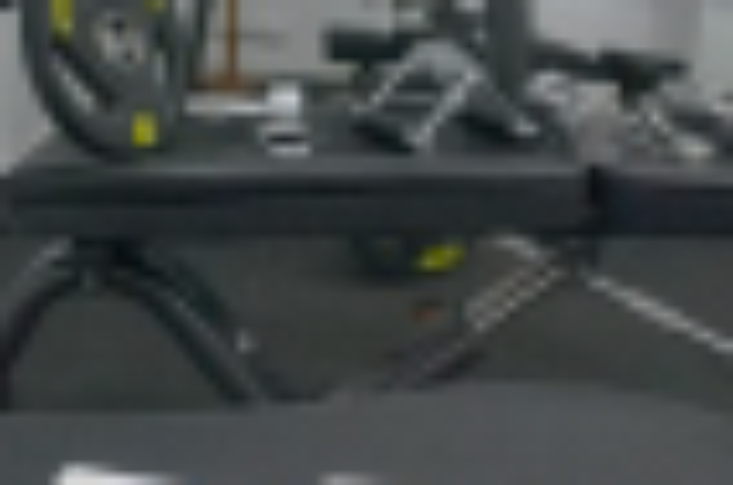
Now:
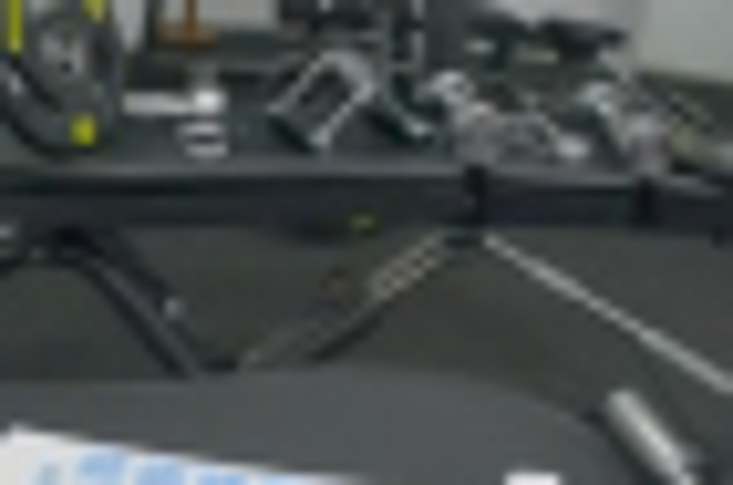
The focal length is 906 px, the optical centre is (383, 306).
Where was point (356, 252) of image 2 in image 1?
[441, 286]
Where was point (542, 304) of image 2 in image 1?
[628, 342]
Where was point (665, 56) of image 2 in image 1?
[716, 94]
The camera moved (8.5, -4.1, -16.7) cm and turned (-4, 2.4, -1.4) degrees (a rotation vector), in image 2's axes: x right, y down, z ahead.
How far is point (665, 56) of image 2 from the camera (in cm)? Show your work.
In image 1: (716, 94)
Lens distortion: too large to triangulate
Estimated depth ~ 500.8 cm
